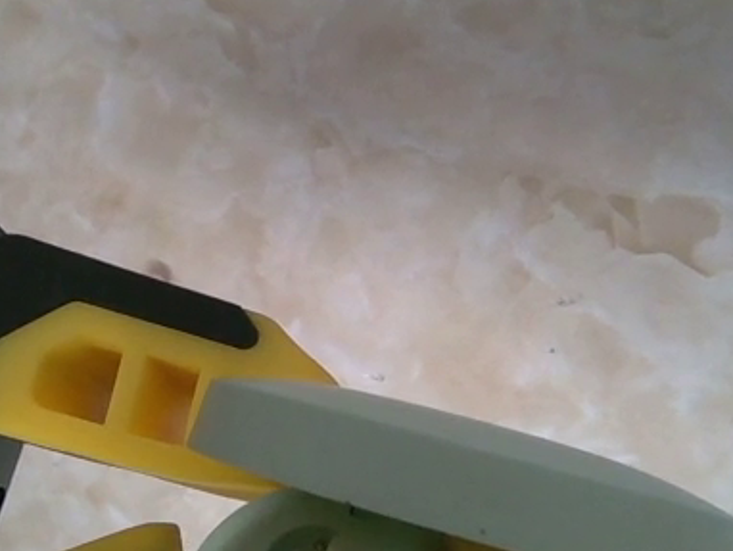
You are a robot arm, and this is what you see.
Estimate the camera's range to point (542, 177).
31.5 centimeters

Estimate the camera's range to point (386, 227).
33.2 centimeters

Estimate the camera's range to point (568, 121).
31.4 centimeters

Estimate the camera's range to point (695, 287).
29.3 centimeters

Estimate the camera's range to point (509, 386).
30.9 centimeters

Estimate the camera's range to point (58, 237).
38.4 centimeters

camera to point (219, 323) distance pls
10.5 centimeters

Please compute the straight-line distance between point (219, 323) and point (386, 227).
23.1 centimeters

